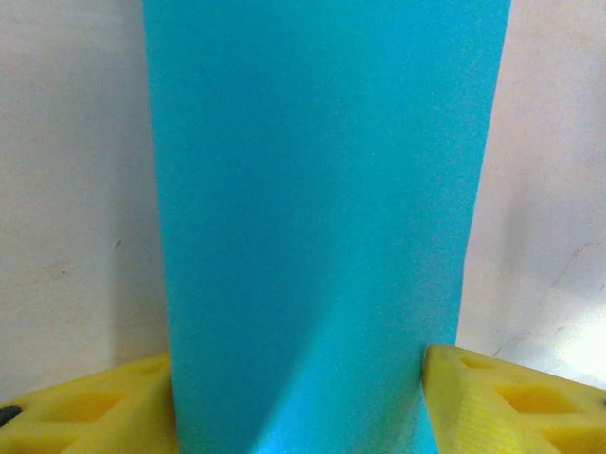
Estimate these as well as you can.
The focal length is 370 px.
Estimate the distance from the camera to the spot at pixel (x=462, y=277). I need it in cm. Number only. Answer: 13.3
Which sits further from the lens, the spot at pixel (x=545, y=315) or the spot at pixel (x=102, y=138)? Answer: spot at pixel (x=545, y=315)
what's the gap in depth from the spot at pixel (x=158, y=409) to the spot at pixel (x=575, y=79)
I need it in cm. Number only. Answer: 6.5
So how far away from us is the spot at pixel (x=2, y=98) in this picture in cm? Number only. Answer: 6.3
